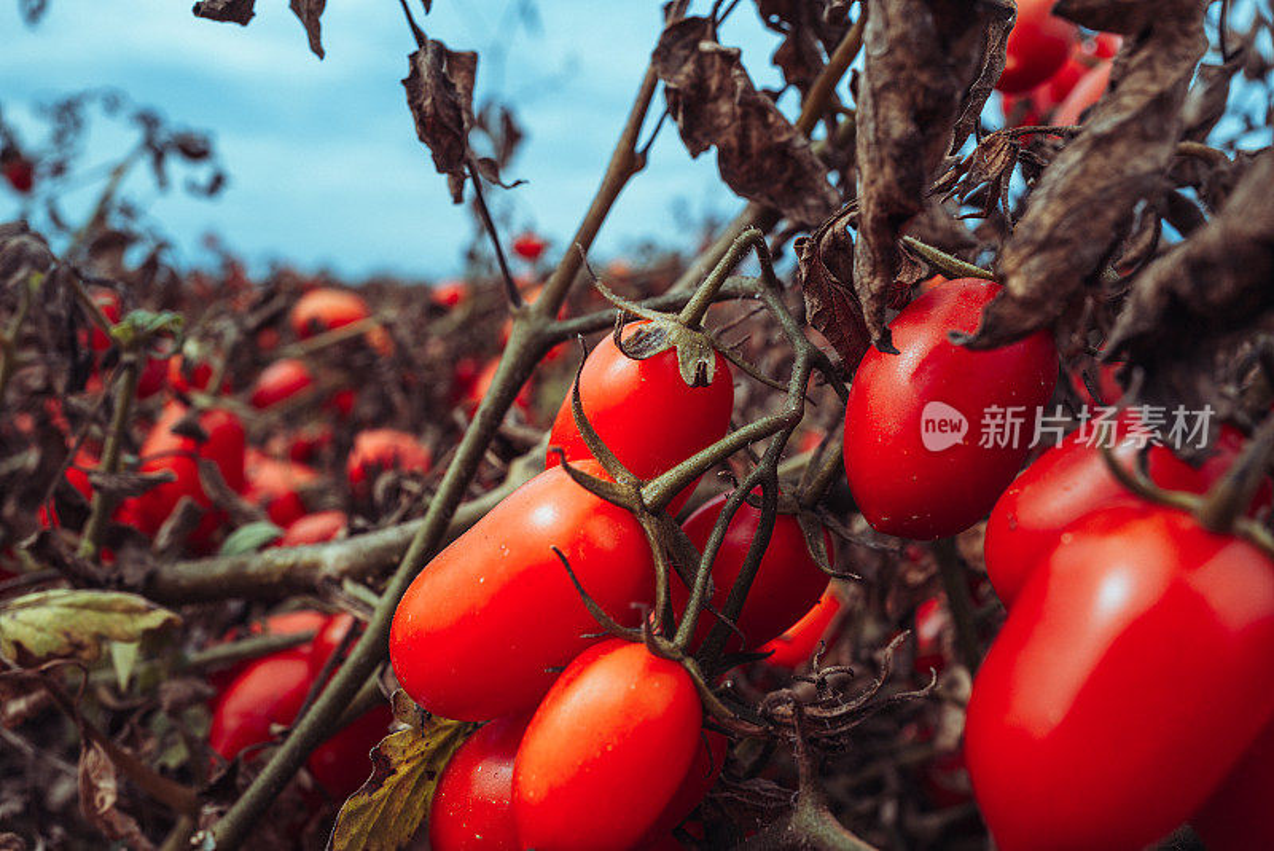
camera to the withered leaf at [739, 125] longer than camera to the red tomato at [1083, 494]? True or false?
true

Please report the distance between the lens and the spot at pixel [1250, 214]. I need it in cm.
approximately 23.6 centimetres

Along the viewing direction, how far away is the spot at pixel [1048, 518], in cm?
approximately 27.0 centimetres

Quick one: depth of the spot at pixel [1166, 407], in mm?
approximately 257 millimetres

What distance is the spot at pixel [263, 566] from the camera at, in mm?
approximately 479 millimetres

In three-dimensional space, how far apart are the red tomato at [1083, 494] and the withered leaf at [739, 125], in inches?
approximately 5.7 inches

